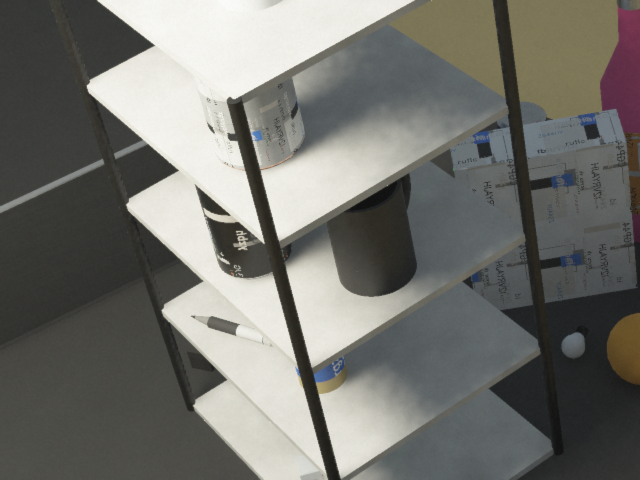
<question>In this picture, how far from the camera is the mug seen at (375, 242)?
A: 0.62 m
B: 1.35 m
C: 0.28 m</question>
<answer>B</answer>
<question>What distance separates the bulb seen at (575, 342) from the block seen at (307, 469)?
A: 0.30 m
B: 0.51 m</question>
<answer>A</answer>
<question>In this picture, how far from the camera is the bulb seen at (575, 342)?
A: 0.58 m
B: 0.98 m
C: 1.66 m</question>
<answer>C</answer>
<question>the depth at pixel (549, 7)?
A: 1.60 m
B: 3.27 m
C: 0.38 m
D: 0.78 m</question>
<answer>B</answer>
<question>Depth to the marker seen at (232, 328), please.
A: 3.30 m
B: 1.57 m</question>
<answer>B</answer>
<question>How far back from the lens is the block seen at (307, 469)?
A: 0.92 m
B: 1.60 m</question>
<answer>B</answer>
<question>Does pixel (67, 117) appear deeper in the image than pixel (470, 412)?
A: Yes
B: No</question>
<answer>A</answer>
